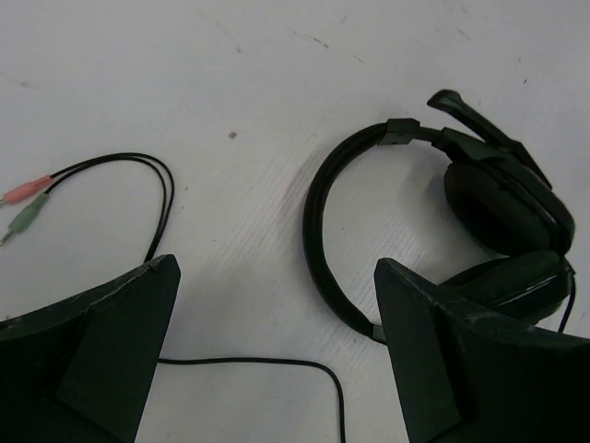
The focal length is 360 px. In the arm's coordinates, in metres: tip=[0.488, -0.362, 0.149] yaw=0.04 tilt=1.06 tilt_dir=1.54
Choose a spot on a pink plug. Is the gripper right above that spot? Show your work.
Pink plug: at (23, 191)
Going straight down, the gripper lands at: (263, 276)
Error right in the image ≈ -0.173 m
Error up in the image ≈ 0.058 m
Image right, in the arm's axes = (cos(yaw), sin(yaw)) = (cos(0.04), sin(0.04)) = (0.999, 0.040)
Image up, in the arm's axes = (-sin(yaw), cos(yaw)) = (-0.040, 0.999)
Move = error right * image right + error up * image up = -0.173 * (0.999, 0.040) + 0.058 * (-0.040, 0.999) = (-0.175, 0.051) m
Target = tip + move = (0.488, -0.362) + (-0.175, 0.051) = (0.313, -0.311) m
Length of the move = sqrt((-0.175)^2 + 0.051^2) = 0.182 m
Lined up (within 0.02 m)? 0.182 >= 0.02, so no
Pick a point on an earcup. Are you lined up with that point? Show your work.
Earcup: at (496, 208)
Going straight down, the gripper lands at: (263, 276)
Error right in the image ≈ 0.154 m
Error up in the image ≈ 0.043 m
Image right, in the arm's axes = (cos(yaw), sin(yaw)) = (cos(0.04), sin(0.04)) = (0.999, 0.040)
Image up, in the arm's axes = (-sin(yaw), cos(yaw)) = (-0.040, 0.999)
Move = error right * image right + error up * image up = 0.154 * (0.999, 0.040) + 0.043 * (-0.040, 0.999) = (0.152, 0.049) m
Target = tip + move = (0.488, -0.362) + (0.152, 0.049) = (0.640, -0.313) m
Length of the move = sqrt(0.152^2 + 0.049^2) = 0.160 m
Lined up (within 0.02 m)? 0.160 >= 0.02, so no
